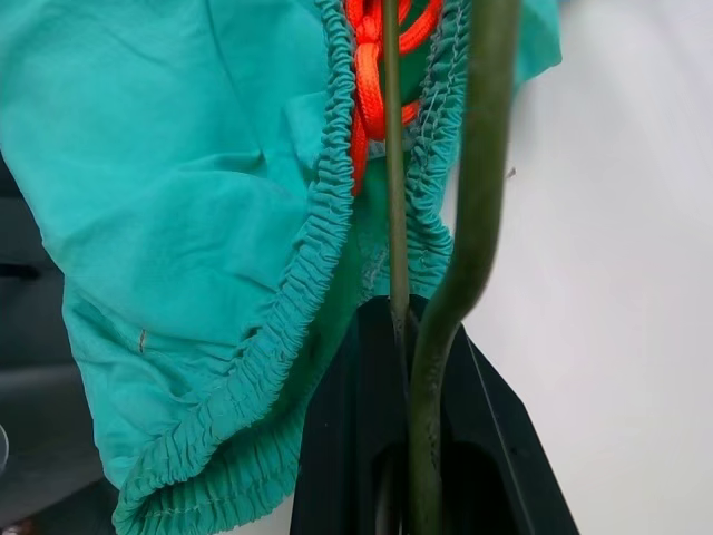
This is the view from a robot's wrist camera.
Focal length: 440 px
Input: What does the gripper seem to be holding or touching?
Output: The gripper's dark tip is at the edge of the teal fabric and seems to be touching it, though a firm grip isn't clear.
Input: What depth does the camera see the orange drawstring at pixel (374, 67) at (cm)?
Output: 9.8 centimetres
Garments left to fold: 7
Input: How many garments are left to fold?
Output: There are 7 garments left to fold.
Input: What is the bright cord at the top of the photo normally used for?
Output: It is normally used to tighten and tie the waist of a garment.
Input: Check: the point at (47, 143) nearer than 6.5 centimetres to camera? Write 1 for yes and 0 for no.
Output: 0
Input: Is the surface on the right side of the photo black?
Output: No, it's whitish.
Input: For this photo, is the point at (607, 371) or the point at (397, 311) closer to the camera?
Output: the point at (397, 311)
